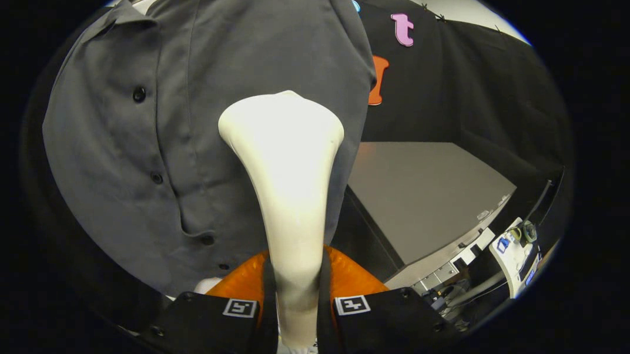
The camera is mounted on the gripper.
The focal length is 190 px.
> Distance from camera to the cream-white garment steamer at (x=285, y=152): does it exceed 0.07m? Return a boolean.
true
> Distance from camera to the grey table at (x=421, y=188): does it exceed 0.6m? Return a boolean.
false
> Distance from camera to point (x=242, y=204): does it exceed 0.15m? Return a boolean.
true
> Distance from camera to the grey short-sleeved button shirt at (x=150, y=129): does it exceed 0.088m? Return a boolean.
true
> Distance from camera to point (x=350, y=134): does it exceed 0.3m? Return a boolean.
false
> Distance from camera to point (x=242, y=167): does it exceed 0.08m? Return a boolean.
true
